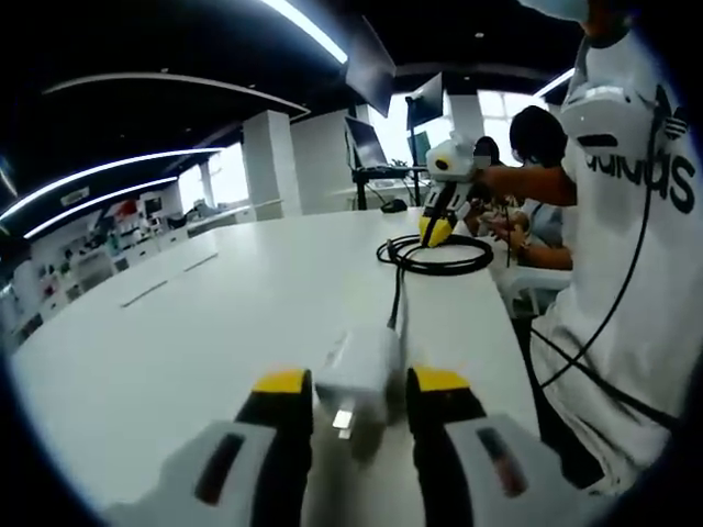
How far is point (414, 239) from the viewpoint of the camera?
394 millimetres

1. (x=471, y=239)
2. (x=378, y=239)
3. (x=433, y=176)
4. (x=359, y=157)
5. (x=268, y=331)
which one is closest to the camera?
(x=268, y=331)

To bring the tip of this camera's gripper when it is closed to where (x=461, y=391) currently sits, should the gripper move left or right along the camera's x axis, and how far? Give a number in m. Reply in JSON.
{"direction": "right", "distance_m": 0.045}

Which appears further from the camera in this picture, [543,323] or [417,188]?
[417,188]

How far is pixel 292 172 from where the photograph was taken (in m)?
4.359

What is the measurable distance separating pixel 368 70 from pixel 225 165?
18.666 ft

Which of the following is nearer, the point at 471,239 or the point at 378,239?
the point at 471,239

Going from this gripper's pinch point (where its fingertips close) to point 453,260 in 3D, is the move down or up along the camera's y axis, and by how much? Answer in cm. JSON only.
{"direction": "up", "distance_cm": 5.2}

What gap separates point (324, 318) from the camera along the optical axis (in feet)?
0.696

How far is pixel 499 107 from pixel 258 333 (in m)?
5.333

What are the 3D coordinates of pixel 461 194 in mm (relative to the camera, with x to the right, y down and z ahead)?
(178, -113, 347)

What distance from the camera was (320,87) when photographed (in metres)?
3.296

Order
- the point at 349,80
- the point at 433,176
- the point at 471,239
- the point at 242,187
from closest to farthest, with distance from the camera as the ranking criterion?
the point at 471,239 → the point at 433,176 → the point at 349,80 → the point at 242,187

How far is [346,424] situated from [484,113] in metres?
5.202

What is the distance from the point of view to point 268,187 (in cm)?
404.6

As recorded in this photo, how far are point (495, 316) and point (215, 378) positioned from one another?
239 mm

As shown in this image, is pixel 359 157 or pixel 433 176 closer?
pixel 433 176

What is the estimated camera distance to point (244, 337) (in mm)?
193

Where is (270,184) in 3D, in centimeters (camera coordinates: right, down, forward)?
(-161.0, -146.4, 401.7)

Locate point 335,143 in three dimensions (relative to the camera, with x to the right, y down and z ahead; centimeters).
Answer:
(-44.6, -264.7, 466.5)

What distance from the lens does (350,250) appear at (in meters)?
0.400

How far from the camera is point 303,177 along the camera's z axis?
16.960 ft

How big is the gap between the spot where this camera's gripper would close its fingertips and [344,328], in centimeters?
7.1

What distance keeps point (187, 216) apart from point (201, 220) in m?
0.289

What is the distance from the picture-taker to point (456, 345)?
5.97 inches

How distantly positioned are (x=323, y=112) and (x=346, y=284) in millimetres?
5453

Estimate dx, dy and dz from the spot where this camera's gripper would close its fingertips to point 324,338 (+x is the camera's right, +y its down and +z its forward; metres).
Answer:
(-0.023, 0.013, 0.060)
